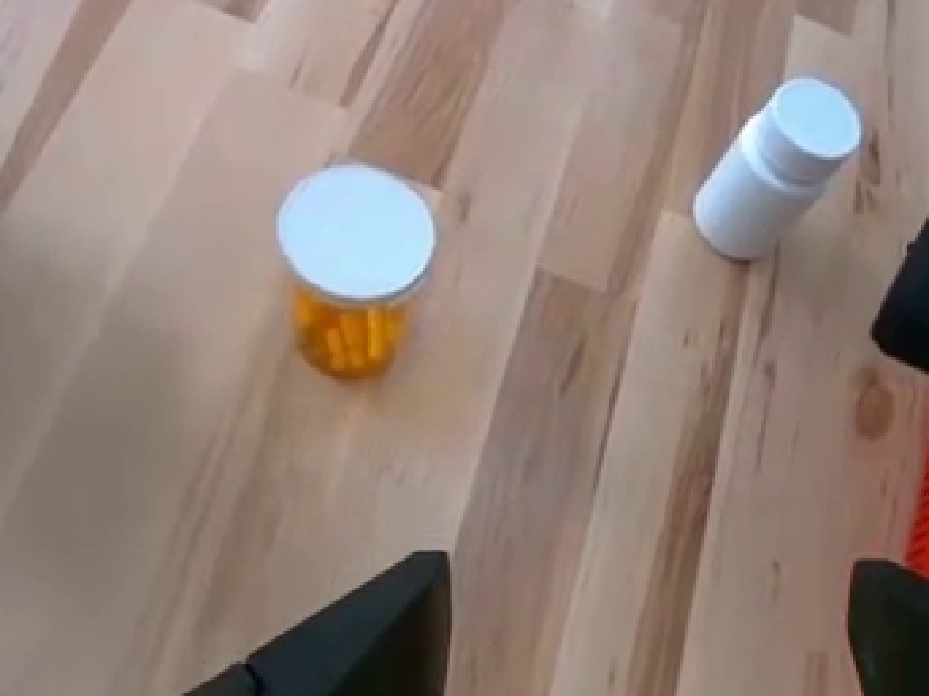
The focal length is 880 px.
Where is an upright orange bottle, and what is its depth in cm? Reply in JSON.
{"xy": [356, 261], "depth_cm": 25.2}
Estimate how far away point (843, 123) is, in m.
0.320
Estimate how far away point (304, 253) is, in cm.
24.9
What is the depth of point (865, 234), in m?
0.399
